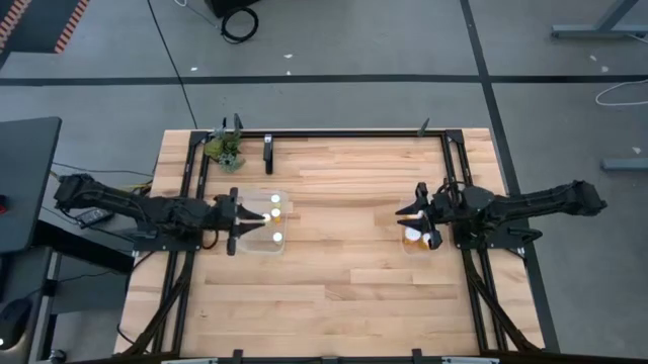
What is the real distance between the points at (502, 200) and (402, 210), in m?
0.262
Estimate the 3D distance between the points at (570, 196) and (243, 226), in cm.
83.0
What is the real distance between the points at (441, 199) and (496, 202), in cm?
17.0
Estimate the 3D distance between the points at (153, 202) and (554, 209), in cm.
104.4
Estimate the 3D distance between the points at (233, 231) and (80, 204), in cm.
37.9
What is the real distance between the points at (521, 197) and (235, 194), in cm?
75.9
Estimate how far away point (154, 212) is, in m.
0.803
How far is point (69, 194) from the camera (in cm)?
79.9
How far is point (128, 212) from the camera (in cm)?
86.3
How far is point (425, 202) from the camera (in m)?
0.869
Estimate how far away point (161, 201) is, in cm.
81.7
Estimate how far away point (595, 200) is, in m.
0.814
